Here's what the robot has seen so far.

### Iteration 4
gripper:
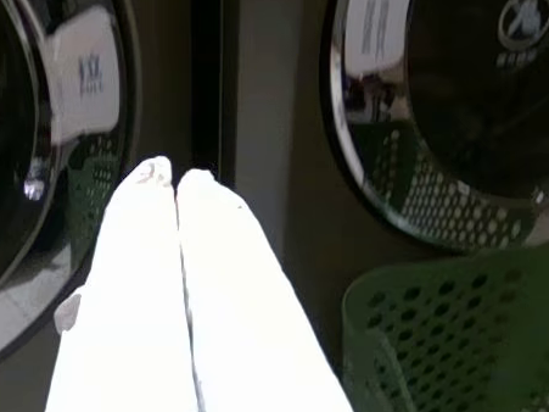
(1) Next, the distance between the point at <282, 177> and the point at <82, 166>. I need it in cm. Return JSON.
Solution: {"value_cm": 19.3}
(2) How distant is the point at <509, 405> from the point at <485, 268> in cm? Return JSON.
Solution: {"value_cm": 20.2}
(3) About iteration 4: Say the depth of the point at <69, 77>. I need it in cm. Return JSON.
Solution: {"value_cm": 60.6}

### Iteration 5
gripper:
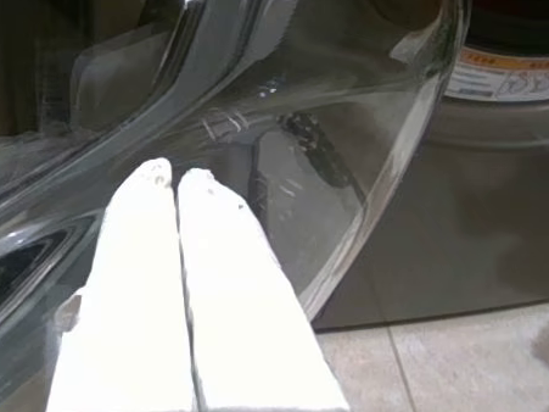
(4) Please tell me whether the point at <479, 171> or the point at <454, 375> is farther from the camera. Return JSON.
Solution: {"value": "point at <454, 375>"}
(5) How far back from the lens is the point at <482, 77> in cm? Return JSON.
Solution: {"value_cm": 60.7}
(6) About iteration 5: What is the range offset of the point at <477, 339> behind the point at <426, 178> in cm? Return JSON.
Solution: {"value_cm": 22.9}
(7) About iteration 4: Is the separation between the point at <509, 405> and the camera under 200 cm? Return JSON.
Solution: {"value": true}
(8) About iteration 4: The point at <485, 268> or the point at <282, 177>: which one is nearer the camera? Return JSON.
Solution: {"value": "point at <282, 177>"}
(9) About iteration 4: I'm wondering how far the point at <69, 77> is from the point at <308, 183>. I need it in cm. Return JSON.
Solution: {"value_cm": 25.8}
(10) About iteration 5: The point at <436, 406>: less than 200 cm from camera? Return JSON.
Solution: {"value": true}
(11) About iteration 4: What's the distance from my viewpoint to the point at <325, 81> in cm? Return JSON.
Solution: {"value_cm": 70.6}
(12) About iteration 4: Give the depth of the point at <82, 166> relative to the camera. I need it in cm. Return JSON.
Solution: {"value_cm": 65.3}
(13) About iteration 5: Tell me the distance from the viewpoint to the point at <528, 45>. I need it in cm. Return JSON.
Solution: {"value_cm": 61.3}
